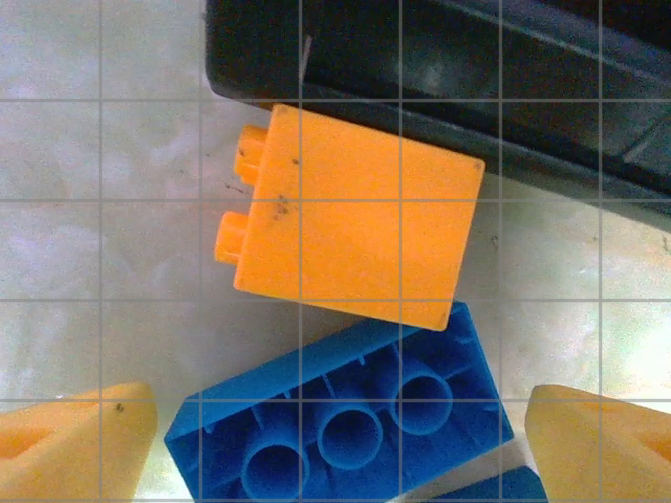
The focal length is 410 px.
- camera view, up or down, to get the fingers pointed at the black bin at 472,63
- up
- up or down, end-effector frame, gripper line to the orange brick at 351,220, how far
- up by 43 millimetres
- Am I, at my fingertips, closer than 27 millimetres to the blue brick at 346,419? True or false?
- true
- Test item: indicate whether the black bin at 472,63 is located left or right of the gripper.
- right
